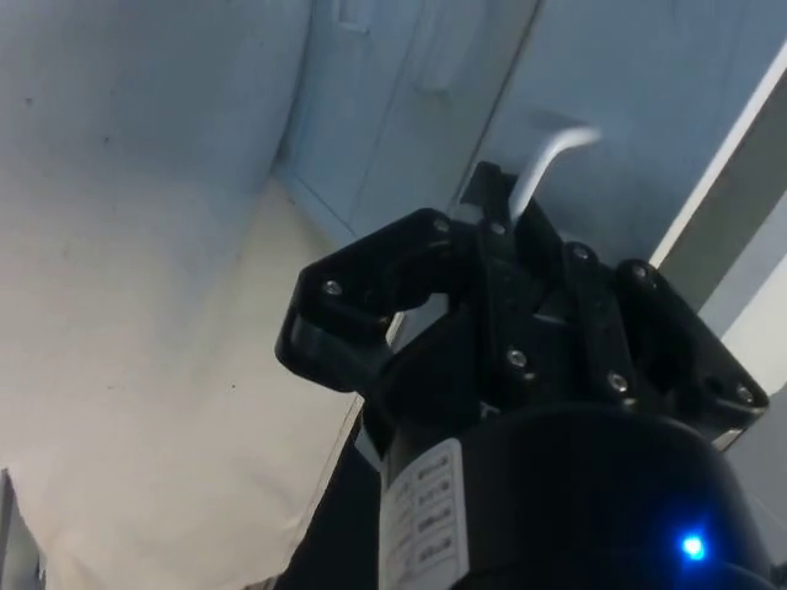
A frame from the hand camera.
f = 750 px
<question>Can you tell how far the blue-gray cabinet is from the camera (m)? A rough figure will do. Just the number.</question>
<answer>0.46</answer>
